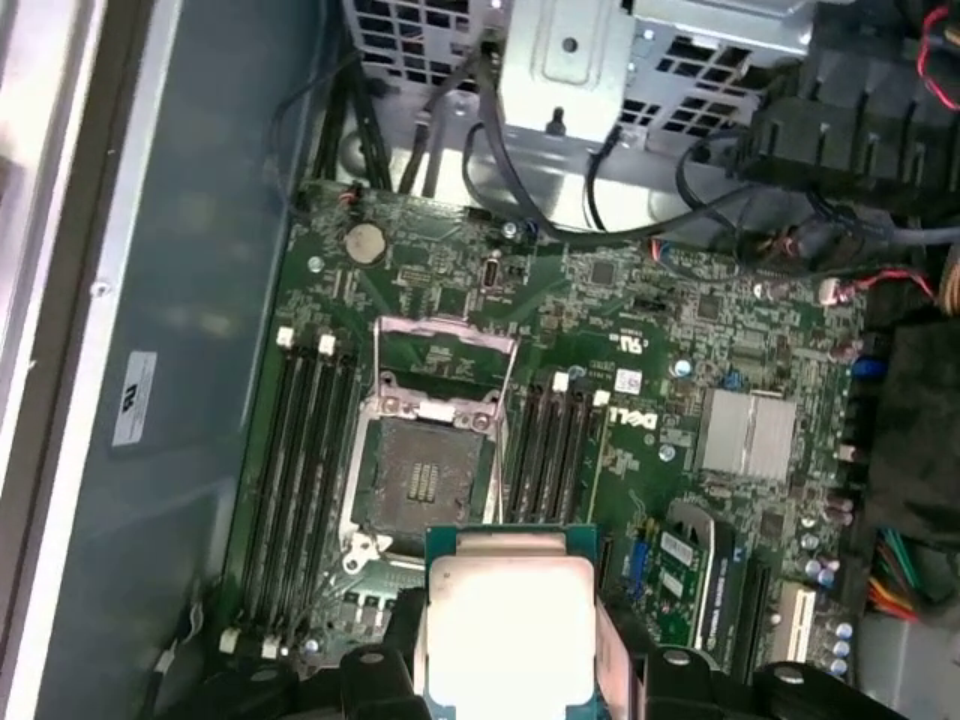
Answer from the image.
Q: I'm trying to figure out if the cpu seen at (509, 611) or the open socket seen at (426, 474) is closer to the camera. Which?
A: The cpu
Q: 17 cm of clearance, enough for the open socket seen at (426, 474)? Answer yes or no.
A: Yes
